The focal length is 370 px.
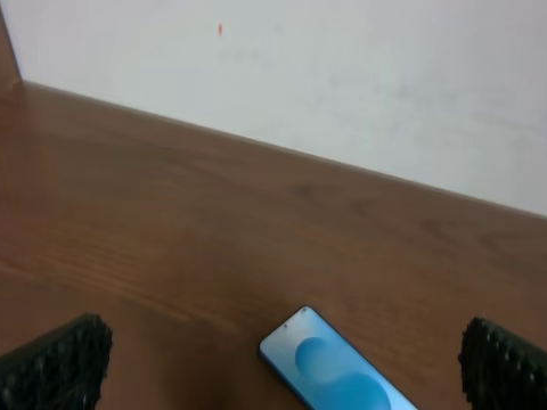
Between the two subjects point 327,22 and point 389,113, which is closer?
point 327,22

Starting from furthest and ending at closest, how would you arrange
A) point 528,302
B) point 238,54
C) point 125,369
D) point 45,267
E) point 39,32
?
point 39,32, point 238,54, point 528,302, point 45,267, point 125,369

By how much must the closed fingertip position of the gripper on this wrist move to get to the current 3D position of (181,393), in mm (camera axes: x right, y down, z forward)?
(-80, 125, 218)

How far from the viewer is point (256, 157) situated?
1.931 feet

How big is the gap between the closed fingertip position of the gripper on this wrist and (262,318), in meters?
0.296

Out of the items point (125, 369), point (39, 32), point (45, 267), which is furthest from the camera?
point (39, 32)

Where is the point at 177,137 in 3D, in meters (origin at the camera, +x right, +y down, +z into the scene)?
(-0.152, -0.108, 0.595)

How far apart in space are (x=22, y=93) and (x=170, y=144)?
0.871 ft

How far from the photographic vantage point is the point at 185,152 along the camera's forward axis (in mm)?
567

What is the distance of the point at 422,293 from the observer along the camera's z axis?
437 millimetres

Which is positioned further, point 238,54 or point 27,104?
point 27,104

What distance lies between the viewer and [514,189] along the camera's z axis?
576mm

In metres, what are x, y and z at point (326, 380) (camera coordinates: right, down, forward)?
(0.049, 0.161, 0.336)

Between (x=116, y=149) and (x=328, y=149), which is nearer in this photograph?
(x=116, y=149)

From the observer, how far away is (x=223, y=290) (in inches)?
15.58

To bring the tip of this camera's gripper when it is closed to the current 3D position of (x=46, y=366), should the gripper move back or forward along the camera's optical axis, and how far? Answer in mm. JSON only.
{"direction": "back", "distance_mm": 21}

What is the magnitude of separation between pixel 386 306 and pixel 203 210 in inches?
9.97

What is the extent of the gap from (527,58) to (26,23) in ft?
2.381

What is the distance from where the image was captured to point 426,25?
467 millimetres

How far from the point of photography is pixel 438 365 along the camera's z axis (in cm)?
37.0

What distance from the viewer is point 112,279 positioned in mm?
383

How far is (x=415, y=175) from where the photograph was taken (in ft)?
1.967

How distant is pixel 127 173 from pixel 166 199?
75mm

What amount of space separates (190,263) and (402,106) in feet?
1.218

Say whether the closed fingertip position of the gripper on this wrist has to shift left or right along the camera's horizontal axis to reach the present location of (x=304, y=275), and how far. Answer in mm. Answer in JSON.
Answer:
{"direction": "right", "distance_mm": 33}

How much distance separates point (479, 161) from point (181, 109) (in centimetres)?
48.3

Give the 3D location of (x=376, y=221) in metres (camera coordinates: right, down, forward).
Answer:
(0.147, 0.023, 0.522)
